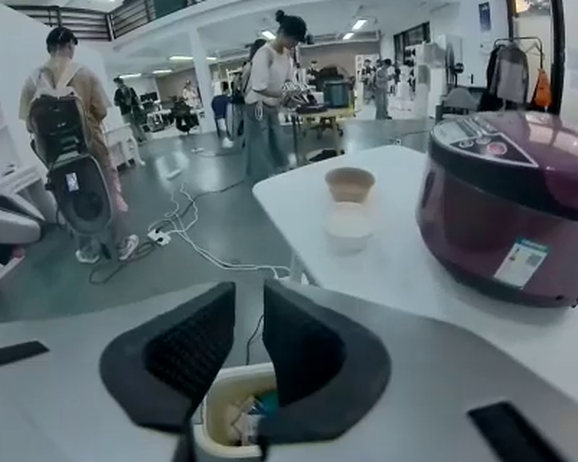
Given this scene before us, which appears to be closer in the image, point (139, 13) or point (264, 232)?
point (264, 232)

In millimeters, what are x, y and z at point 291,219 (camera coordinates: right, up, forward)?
(7, 24, 478)

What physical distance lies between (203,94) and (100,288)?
168.33 inches

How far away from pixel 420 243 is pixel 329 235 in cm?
17.7

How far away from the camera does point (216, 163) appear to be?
2776 mm

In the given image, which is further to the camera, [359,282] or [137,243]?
[137,243]

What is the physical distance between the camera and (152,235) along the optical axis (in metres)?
1.58

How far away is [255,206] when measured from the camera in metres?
1.88

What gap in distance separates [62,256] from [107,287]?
779mm

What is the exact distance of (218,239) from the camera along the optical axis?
155.6 centimetres

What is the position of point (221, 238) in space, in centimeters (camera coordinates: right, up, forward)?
(-49.2, -6.4, 157.0)

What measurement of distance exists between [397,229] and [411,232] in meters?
0.03

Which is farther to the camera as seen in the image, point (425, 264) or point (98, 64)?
point (98, 64)

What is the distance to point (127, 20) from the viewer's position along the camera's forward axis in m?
2.71

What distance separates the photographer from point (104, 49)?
2.88 m

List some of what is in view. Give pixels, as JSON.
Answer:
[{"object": "trash bin", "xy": [234, 406]}]

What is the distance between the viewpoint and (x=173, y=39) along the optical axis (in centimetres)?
319.3

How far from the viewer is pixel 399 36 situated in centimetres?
471.5
